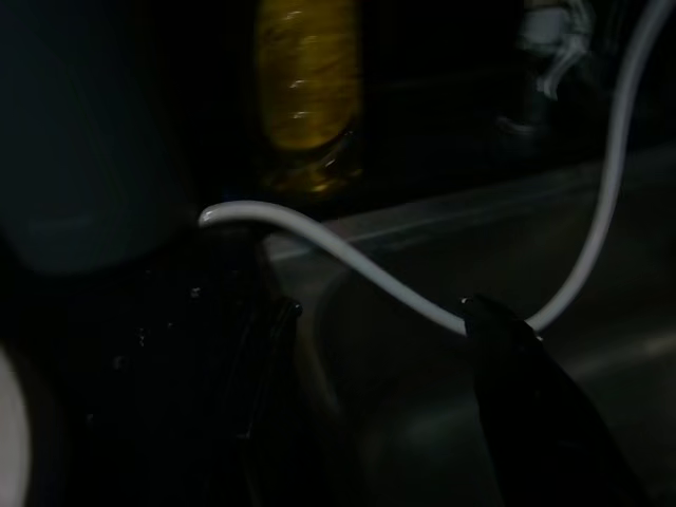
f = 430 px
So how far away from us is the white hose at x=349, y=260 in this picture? 0.288 m
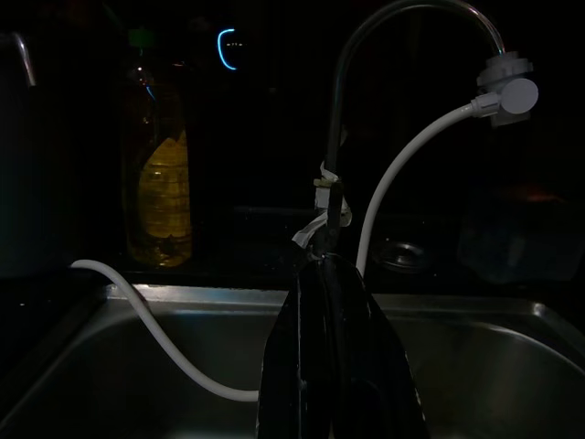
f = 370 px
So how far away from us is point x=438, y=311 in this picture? 0.441 m
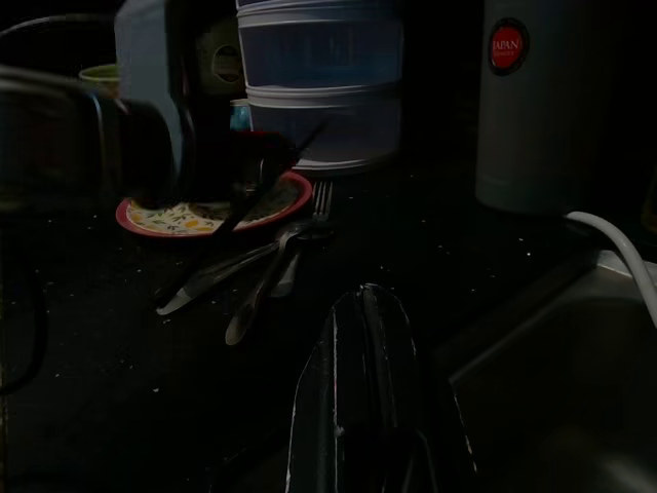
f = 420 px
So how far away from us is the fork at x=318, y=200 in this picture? 0.494 m
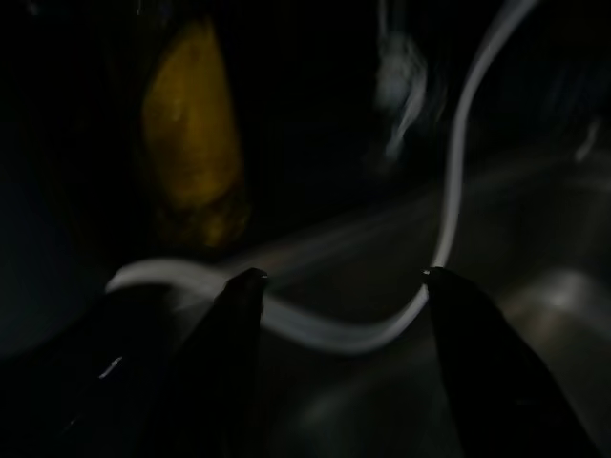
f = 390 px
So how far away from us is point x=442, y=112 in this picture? 0.363 m
